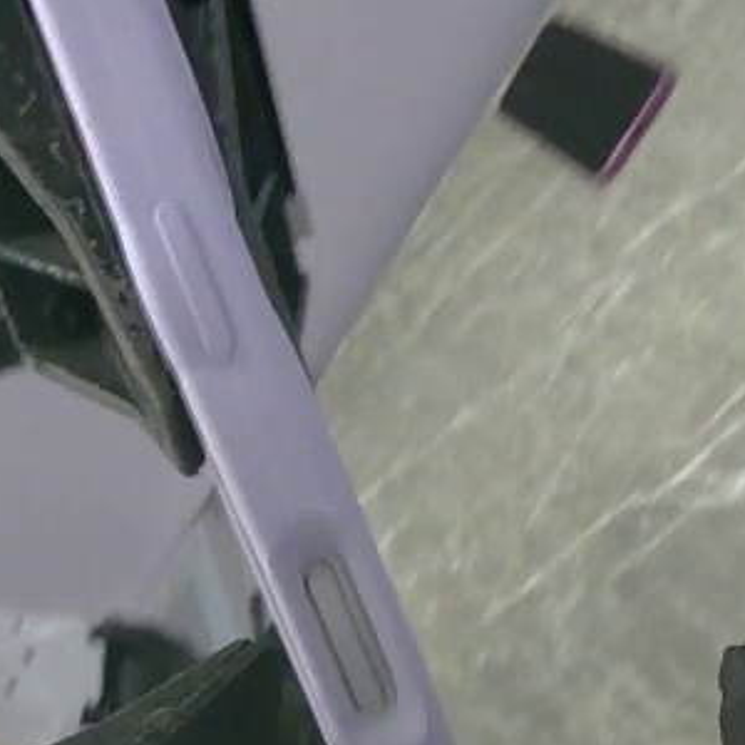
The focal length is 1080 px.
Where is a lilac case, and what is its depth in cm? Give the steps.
Position in the image: (125, 63)
Edges: (229, 515), (345, 469)
Size in pixels = √((345 - 229)² + (515 - 469)²) = 125 px
Physical size ≈ 1.3 cm
Distance from the camera = focal length · physical size / size in pixels = 1080 · 1.3 / 125 = 11.2 cm
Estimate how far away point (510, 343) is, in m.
0.620
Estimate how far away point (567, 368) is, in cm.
57.3
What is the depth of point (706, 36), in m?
0.570
